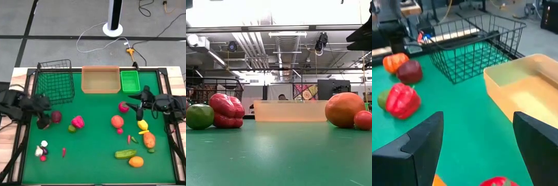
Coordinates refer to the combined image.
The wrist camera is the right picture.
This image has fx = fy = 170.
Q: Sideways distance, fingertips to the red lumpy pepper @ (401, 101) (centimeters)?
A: 15.6 cm to the left.
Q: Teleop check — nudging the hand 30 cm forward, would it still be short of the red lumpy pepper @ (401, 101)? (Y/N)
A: N.
